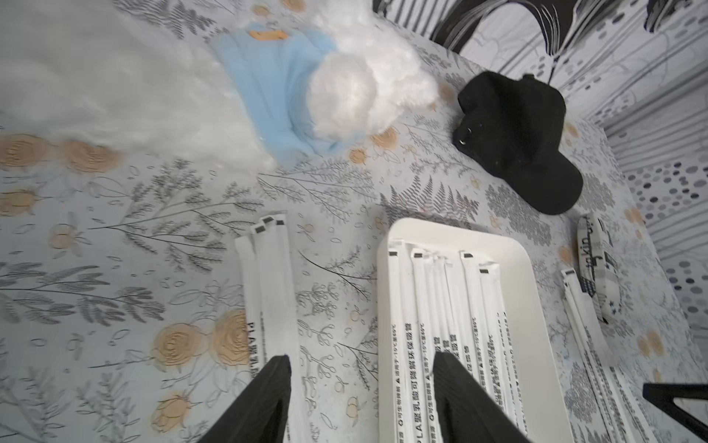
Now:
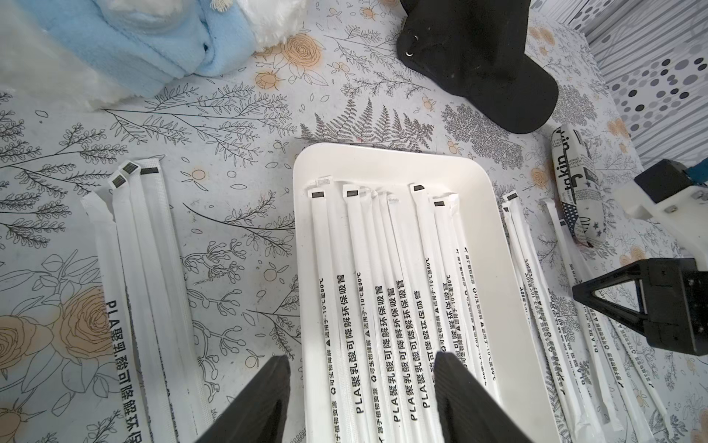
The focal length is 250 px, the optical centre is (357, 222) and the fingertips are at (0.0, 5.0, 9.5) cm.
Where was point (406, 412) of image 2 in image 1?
out of view
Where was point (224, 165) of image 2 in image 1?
[326, 222]
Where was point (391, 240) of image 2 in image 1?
[447, 299]
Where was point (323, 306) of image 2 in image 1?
[395, 348]
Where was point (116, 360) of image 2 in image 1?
[251, 370]
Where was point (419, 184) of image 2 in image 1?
[468, 252]
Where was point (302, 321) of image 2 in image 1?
[379, 359]
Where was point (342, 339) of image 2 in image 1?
[408, 379]
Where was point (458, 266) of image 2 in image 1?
[498, 328]
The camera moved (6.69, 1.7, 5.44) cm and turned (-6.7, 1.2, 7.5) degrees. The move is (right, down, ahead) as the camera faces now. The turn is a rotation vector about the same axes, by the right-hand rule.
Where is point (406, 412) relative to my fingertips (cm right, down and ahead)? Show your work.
Match in image 1: out of view, so can't triangulate
Depth by eye ≈ 18.1 cm
Right of the camera ≈ 3.5 cm
Down from the camera ≈ 12.9 cm
From the fingertips = (right, down, depth) − fingertips = (3.5, 12.9, 18.1) − (0.0, 5.0, 9.5) = (3.5, 7.9, 8.6) cm
Is that point where the fingertips would close? no
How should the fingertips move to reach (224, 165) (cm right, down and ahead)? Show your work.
Match in image 1: (326, 222)
Lens distortion: small
With the camera's turn undone = (326, 222) rotated by (6.7, -1.2, -7.5) degrees = (319, 197)
Shift in x = 319 − 224 = 95 px
Pixels from centre = 319 − 357 = -38 px
Depth = (focal length × move right − pixels from centre × move ahead) / shift = (250 × 6.69 − (-38) × 5.44) / 95 = (1672.5 − (-206.72)) / 95 = 1879.22 / 95 = 19.8 cm
Right of the camera ≈ -10.6 cm
Down from the camera ≈ -4.3 cm
From the fingertips = (right, down, depth) − fingertips = (-10.6, -4.3, 19.8) − (0.0, 5.0, 9.5) = (-10.6, -9.3, 10.3) cm
Is that point where the fingertips would close? no
